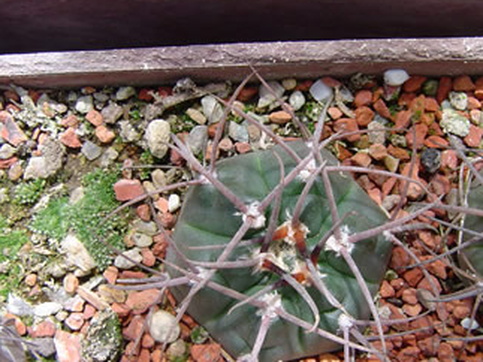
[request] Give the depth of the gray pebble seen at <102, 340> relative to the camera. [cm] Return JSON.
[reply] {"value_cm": 40}
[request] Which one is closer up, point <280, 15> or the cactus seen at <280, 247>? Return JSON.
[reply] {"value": "cactus seen at <280, 247>"}
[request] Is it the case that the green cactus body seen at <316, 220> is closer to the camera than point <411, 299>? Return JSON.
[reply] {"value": true}
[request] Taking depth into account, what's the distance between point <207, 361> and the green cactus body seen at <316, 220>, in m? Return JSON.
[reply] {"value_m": 0.09}
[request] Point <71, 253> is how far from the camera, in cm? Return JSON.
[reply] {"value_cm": 41}
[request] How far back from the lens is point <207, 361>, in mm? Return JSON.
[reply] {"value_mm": 397}
